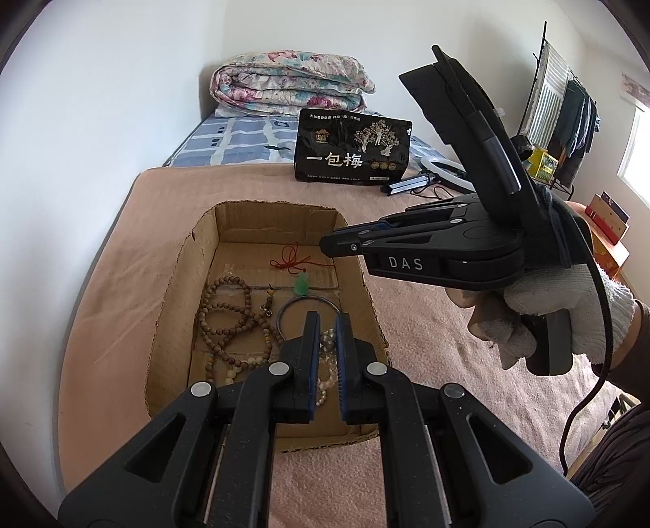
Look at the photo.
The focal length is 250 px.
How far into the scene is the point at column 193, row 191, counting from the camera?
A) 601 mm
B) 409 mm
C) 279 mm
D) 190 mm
B
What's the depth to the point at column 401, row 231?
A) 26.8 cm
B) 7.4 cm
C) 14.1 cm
C
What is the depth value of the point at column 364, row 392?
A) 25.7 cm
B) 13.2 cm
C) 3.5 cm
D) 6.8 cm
D
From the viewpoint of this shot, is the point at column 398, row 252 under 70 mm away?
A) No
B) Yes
A
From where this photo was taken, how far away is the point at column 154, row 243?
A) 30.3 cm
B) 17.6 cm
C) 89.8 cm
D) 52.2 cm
A
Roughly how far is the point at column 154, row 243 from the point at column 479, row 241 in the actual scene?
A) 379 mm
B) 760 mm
A
